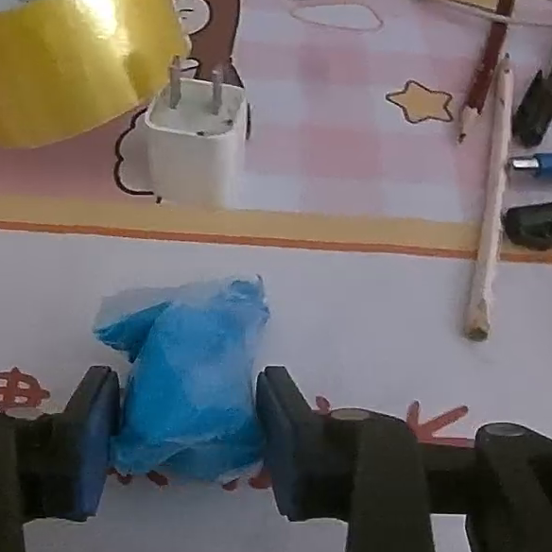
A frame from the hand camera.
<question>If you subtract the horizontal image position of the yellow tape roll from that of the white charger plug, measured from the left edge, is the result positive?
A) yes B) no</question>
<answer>A) yes</answer>
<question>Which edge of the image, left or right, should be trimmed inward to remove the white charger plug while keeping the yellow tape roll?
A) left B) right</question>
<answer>B) right</answer>
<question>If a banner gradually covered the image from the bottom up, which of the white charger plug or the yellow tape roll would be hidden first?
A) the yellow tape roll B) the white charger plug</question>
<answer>B) the white charger plug</answer>
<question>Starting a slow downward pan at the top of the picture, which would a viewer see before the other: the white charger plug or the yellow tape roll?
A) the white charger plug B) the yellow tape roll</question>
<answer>B) the yellow tape roll</answer>
